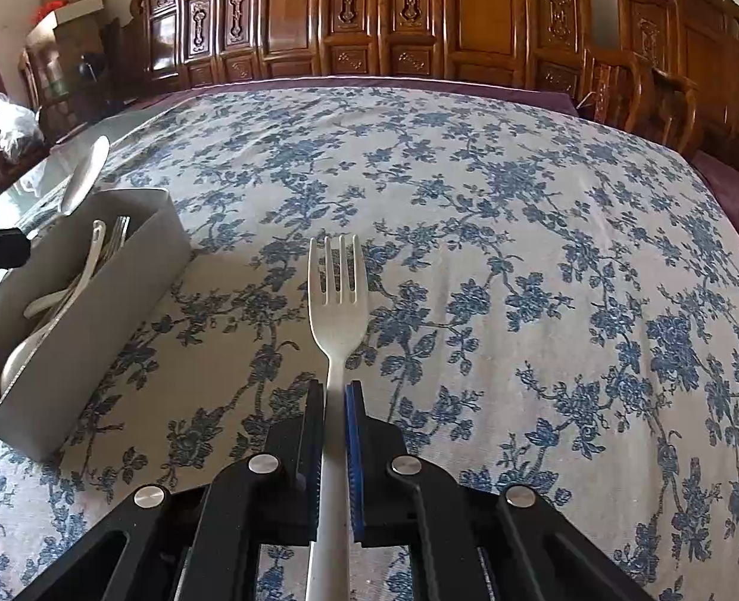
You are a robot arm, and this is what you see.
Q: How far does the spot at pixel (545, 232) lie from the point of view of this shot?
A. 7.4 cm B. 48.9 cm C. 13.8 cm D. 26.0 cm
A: D
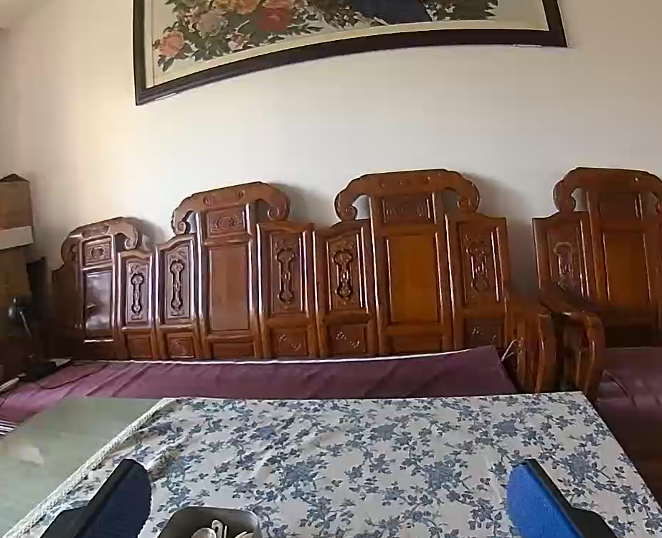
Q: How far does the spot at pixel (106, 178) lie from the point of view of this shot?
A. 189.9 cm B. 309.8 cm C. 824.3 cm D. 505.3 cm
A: A
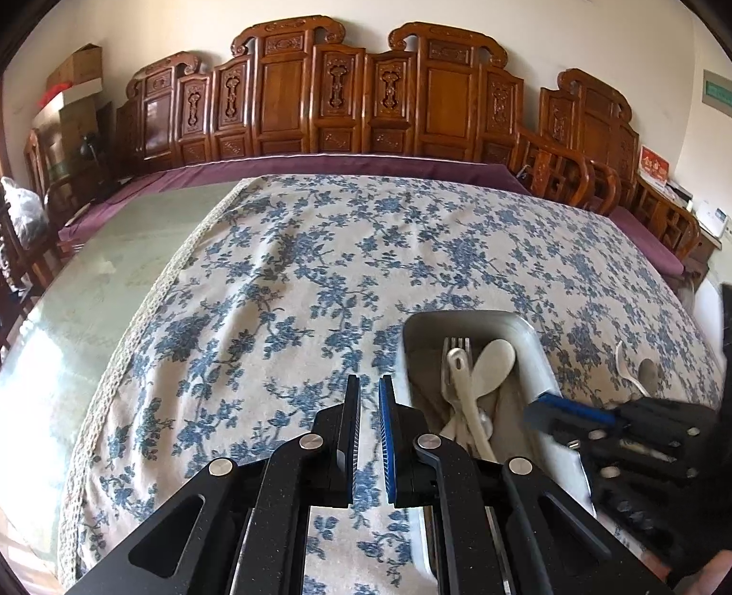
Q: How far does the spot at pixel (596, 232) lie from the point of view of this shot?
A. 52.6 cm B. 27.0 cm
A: A
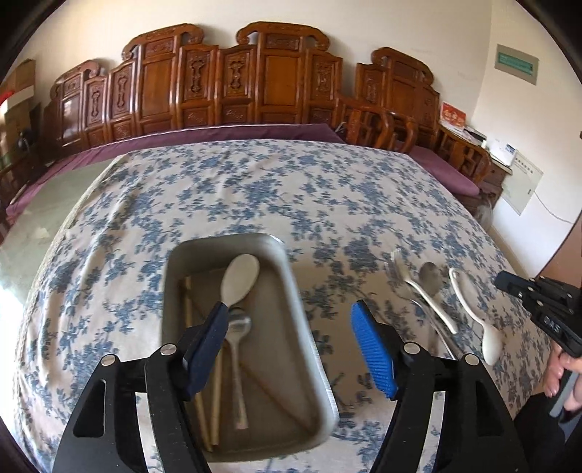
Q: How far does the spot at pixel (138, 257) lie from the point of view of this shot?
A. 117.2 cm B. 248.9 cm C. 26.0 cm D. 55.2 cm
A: C
